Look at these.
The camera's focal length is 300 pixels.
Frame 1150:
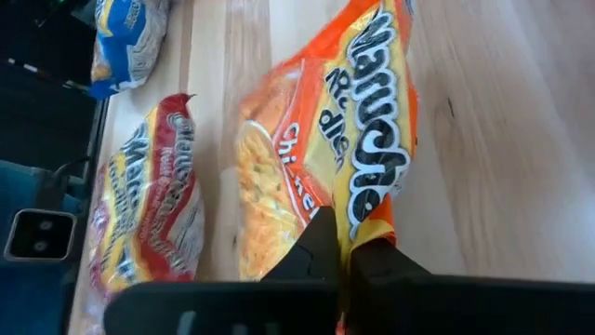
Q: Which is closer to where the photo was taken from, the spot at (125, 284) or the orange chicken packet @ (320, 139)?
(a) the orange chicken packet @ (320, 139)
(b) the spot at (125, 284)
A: a
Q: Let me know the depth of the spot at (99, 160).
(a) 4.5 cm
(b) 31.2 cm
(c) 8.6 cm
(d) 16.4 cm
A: b
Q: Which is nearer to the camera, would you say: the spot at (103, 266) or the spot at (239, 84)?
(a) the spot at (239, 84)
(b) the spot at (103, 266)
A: b
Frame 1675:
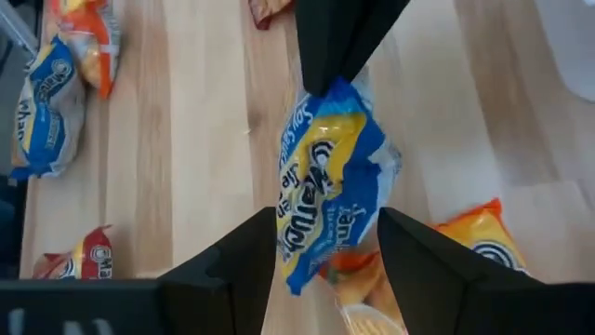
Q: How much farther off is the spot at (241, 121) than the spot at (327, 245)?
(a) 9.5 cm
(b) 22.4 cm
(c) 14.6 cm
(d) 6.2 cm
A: c
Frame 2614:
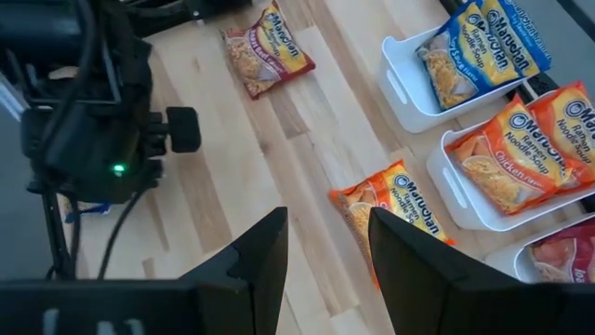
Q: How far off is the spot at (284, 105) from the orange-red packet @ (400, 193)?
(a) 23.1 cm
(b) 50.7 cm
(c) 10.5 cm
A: a
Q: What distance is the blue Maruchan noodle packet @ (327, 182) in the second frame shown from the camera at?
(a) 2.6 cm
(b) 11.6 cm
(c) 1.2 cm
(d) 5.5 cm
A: b
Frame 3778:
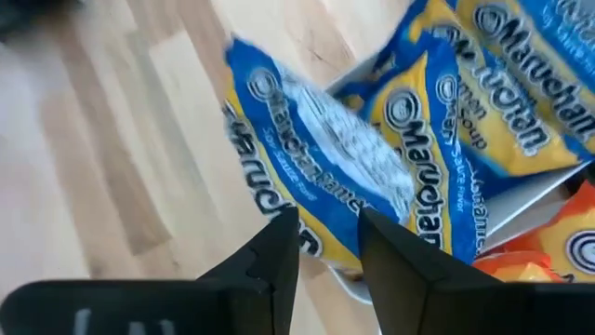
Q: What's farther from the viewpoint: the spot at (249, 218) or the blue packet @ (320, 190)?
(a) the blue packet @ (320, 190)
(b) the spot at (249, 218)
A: b
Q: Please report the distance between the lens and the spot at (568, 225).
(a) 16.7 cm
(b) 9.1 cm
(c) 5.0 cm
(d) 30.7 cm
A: a
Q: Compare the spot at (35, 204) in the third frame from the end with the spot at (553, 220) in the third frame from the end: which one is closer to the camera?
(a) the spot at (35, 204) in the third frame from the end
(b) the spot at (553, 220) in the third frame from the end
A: b
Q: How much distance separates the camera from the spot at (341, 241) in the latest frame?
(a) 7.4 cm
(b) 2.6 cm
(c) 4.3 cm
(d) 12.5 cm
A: d
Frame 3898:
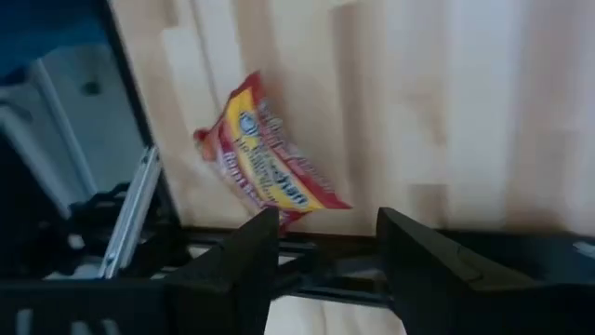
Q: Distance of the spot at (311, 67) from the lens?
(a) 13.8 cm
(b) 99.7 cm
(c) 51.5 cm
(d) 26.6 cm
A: d
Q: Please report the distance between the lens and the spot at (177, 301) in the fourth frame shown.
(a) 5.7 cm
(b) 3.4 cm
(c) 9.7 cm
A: b
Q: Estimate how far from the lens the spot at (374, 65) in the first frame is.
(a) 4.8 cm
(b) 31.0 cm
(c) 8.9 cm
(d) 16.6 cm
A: c
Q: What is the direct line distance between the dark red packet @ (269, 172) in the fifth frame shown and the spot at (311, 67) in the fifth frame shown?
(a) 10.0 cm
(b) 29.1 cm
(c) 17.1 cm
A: a
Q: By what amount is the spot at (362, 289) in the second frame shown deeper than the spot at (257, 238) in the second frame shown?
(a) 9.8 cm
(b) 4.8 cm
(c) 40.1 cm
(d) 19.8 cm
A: a
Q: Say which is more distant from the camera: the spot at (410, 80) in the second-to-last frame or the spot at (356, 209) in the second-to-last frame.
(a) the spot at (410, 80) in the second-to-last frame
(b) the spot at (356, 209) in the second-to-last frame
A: a
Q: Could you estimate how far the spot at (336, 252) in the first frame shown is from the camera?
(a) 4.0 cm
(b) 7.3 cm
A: b
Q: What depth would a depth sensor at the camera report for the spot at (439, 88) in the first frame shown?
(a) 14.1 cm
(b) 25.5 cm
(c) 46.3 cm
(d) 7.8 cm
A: a
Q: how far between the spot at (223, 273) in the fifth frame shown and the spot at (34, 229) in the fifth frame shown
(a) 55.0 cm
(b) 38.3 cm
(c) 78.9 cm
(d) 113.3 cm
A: a
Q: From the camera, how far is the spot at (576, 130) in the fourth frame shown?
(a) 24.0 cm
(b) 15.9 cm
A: b
